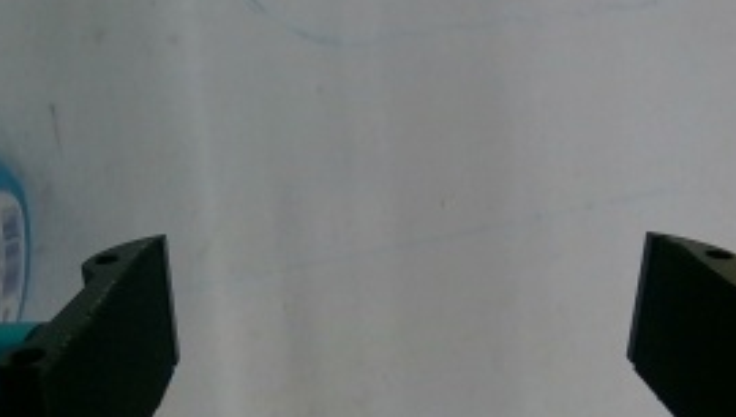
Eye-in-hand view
Question: As seen in the photo, which lies farther from the camera: the spot at (211, 339) or the spot at (641, 64)?
Answer: The spot at (641, 64).

Question: How far does the spot at (527, 358) sit from the spot at (647, 4)?
Answer: 141 mm.

Question: Find the depth of the spot at (382, 415).
Answer: 217 mm.

Question: How far are the spot at (382, 415) and the spot at (641, 64) from each other?
Answer: 164 mm.

Question: Could you estimate how far the spot at (489, 1) is from the camera?
Answer: 213 mm.

Question: how far is the spot at (546, 140) from the spot at (211, 339) in real life
Answer: 140 mm.

Question: How far is the spot at (546, 140) from me, looking through this camera?
Answer: 223 mm.

